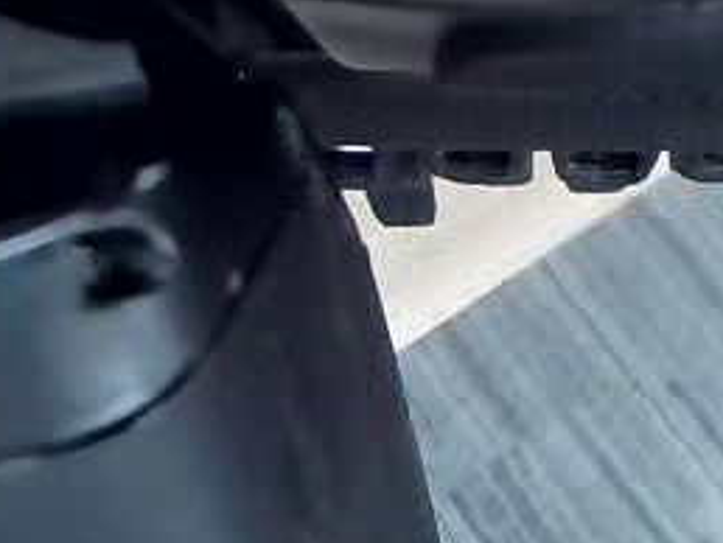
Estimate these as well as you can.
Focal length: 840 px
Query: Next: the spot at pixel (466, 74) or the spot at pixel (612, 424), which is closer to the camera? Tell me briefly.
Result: That's the spot at pixel (466, 74).
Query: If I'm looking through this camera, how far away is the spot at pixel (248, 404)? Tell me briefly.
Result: The depth is 5.4cm.
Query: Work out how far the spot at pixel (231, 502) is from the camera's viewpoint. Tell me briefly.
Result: Around 5.3cm.
